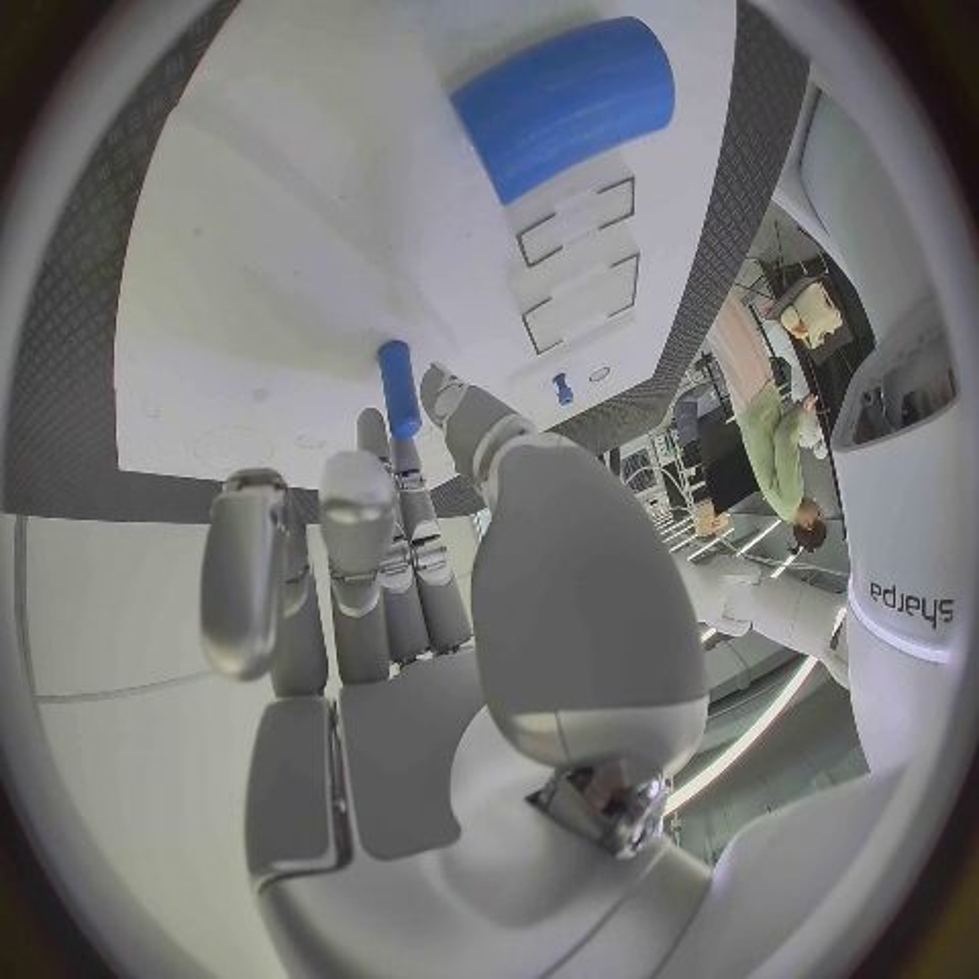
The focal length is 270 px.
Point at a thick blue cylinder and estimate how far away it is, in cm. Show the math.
Location: (396, 357)
Edge pixels: (392, 341), (407, 438)
Size in pixels = √((407 − 392)² + (438 − 341)²) = 98 px
Actual size ≈ 4.7 cm
Distance from the camera = focal length × actual size ÷ size in pixels = 270 × 4.7 ÷ 98 = 12.9 cm
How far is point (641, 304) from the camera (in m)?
0.167
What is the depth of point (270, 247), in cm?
6.8
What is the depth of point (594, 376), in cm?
25.2
